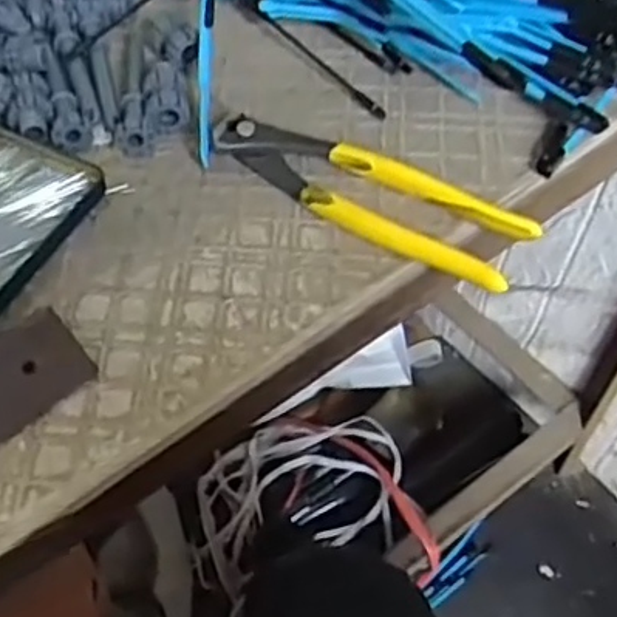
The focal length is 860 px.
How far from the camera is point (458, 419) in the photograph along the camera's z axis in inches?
49.58

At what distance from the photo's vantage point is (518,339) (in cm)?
120.4

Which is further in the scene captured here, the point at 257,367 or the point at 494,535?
the point at 494,535

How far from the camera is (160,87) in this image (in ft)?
1.514

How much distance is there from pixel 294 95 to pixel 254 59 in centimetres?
4.3

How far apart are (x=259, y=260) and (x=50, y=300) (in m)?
0.102

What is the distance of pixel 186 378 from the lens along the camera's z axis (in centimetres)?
37.7

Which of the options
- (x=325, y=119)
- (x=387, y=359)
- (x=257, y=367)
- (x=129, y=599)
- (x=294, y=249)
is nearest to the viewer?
(x=257, y=367)

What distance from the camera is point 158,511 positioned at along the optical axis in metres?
1.039

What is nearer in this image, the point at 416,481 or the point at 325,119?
the point at 325,119

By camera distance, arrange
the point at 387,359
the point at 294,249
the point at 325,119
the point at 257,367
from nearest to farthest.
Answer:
the point at 257,367
the point at 294,249
the point at 325,119
the point at 387,359

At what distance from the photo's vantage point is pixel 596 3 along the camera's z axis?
0.435m

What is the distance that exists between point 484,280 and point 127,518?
75.0 cm

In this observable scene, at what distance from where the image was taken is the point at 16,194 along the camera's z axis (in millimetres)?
433

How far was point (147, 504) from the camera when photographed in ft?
3.402

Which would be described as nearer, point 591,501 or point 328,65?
point 328,65

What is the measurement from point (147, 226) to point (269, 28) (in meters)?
0.165

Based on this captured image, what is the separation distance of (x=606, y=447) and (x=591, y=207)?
357mm

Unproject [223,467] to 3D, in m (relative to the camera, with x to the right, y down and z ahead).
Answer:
(-0.115, 0.215, 1.149)

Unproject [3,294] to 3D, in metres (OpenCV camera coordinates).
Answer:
(-0.143, -0.007, 0.397)

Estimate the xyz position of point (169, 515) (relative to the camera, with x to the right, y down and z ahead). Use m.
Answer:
(-0.172, 0.256, 1.047)

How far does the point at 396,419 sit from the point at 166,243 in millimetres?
917

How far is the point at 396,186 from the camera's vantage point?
439 millimetres
